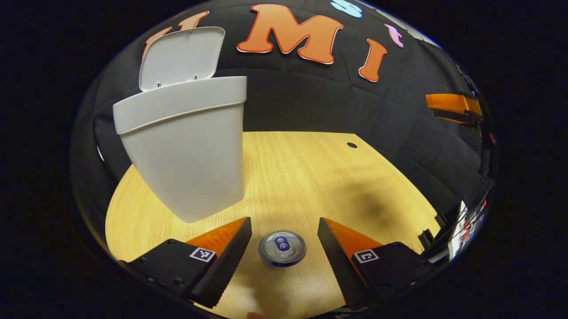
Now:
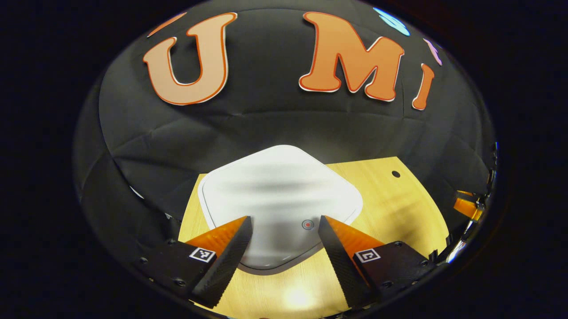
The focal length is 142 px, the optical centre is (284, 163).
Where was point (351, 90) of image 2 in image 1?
[283, 51]
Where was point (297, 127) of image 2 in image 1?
hidden
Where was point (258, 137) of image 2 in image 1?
hidden
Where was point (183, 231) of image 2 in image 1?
[127, 182]
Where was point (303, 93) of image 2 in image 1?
[240, 54]
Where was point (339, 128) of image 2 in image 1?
[276, 86]
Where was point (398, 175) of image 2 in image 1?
[355, 146]
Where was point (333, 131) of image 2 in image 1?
[271, 89]
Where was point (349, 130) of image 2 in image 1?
[288, 89]
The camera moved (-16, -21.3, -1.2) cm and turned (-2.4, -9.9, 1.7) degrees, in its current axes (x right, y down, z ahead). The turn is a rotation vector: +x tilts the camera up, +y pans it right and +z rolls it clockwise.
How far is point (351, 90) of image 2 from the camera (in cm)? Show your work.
In image 1: (283, 51)
Lens distortion: too large to triangulate
Depth by eye ≈ 34.5 cm
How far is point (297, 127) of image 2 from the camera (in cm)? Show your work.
In image 1: hidden, so can't triangulate
Depth by eye ≈ 44.7 cm
